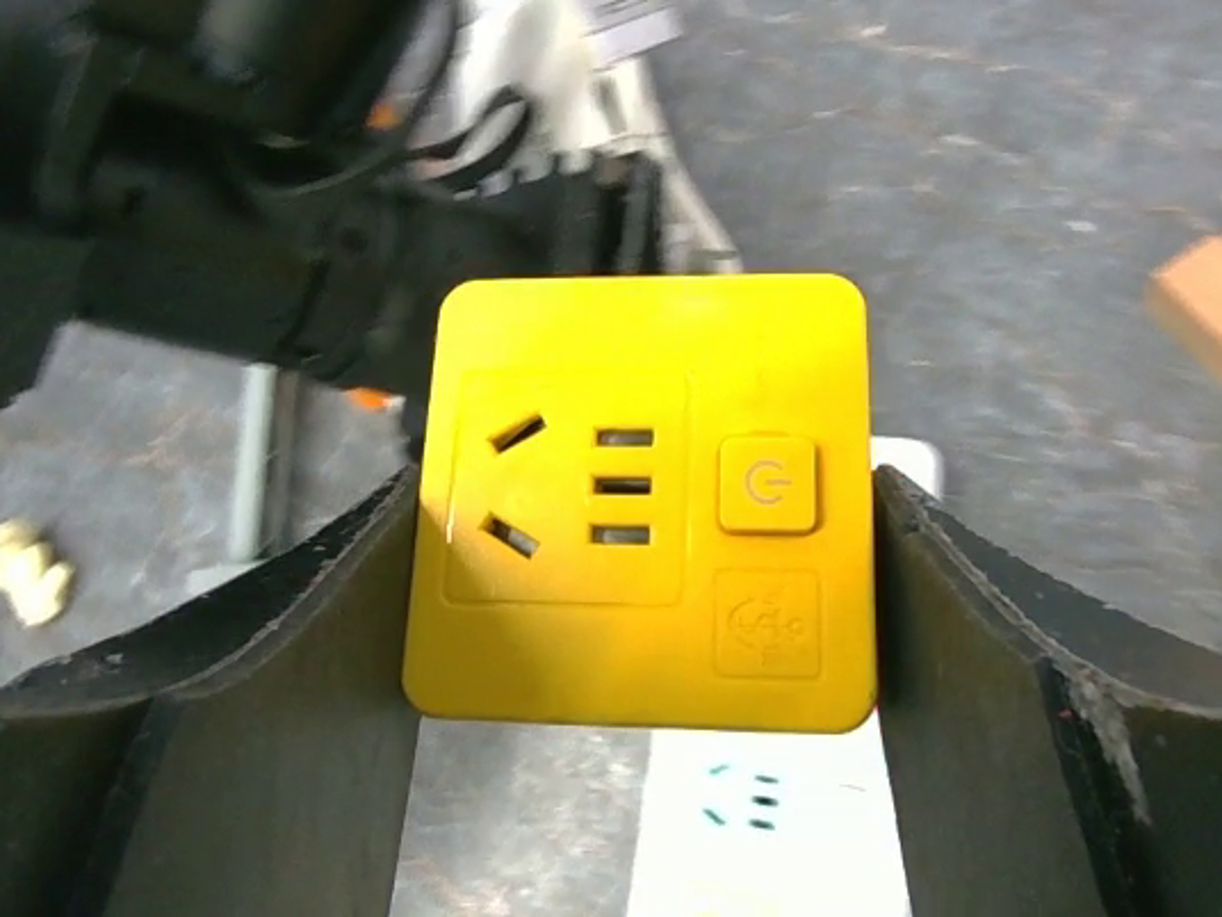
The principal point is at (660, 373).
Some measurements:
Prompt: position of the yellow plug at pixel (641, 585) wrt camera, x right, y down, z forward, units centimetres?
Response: (-0.2, 2.6, 12.0)

